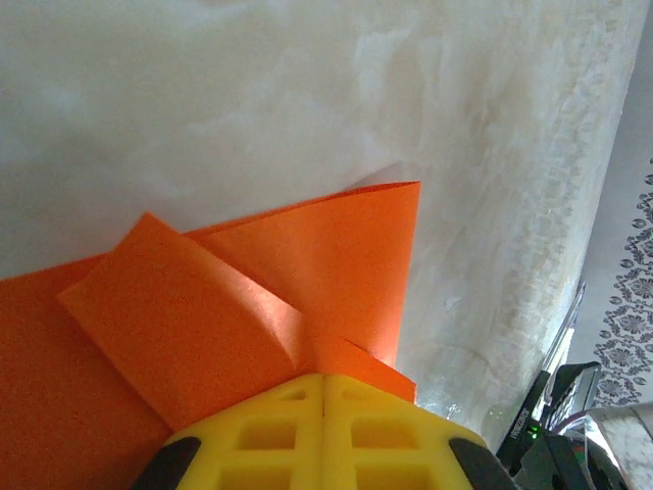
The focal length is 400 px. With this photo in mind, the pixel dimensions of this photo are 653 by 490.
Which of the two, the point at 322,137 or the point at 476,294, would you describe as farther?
the point at 476,294

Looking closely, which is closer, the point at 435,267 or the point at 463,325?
the point at 435,267

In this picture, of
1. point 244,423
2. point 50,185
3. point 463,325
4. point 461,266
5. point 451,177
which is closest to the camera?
point 50,185

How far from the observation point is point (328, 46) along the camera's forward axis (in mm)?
73

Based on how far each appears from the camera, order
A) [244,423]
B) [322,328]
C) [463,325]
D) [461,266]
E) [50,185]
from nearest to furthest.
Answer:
[50,185] → [244,423] → [322,328] → [461,266] → [463,325]

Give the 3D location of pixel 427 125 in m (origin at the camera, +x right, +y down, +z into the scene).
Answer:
(0.029, -0.033, 0.108)

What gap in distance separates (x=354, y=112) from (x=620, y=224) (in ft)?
1.988

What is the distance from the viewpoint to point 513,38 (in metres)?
0.142

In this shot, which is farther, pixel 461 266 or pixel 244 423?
pixel 461 266

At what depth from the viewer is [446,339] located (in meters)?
0.165

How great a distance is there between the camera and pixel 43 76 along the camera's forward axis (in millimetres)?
42

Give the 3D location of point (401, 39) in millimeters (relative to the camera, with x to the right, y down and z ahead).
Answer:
(18, -47, 90)

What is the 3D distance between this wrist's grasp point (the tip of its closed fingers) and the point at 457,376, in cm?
12.1

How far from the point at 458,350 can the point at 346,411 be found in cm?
12.6

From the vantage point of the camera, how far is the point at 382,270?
103mm

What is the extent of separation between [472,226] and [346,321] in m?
0.084

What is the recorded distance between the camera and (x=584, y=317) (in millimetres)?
610

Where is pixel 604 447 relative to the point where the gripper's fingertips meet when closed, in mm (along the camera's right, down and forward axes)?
(69, 14, 3)

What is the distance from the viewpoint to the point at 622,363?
0.598m

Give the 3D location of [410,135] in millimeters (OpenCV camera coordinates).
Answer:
(23, -29, 103)

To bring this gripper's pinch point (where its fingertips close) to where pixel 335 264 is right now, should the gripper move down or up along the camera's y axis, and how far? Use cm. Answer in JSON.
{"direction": "up", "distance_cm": 3.1}

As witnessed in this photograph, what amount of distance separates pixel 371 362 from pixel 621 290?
62.0 centimetres

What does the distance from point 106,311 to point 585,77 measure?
11.95 inches

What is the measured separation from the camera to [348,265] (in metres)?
0.092

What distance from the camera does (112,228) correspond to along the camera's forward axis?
2.02 inches

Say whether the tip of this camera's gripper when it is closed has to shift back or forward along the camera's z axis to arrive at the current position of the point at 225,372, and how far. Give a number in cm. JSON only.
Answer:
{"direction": "back", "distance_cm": 2.3}

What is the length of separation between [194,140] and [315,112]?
0.086 feet
